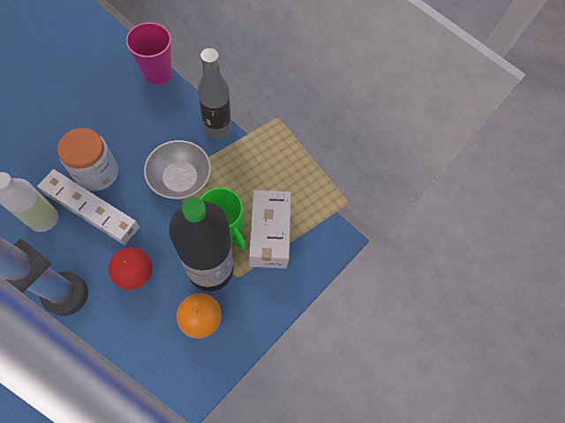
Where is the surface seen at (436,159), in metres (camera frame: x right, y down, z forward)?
(0.398, -0.133, 1.200)

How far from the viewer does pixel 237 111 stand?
1.885 m

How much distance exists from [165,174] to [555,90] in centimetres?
189.4

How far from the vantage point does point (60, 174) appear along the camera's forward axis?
2.989ft

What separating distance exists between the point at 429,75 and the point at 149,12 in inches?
50.44

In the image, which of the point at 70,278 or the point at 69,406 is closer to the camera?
the point at 69,406

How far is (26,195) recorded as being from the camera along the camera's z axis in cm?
79.4

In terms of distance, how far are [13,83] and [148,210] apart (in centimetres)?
43.8

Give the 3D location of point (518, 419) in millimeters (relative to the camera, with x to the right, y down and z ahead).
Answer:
(782, 691, 1538)

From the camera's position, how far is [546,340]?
5.396ft

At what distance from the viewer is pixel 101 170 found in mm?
886

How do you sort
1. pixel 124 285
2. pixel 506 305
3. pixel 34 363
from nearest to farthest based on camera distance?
pixel 34 363 → pixel 124 285 → pixel 506 305

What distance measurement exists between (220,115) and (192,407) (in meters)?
0.548

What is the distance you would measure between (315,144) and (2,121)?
0.945 metres

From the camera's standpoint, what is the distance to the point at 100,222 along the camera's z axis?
88.0 cm

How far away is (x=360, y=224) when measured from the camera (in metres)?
1.762

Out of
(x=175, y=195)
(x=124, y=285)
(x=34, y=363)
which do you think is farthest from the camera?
(x=175, y=195)

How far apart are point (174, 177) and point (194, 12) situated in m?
0.872

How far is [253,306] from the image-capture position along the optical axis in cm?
87.8

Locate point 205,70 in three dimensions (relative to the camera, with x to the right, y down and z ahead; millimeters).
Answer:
(-138, -251, 827)

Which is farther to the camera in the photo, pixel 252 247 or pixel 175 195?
pixel 175 195

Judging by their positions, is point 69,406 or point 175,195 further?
point 175,195

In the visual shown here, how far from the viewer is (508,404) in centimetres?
155.4
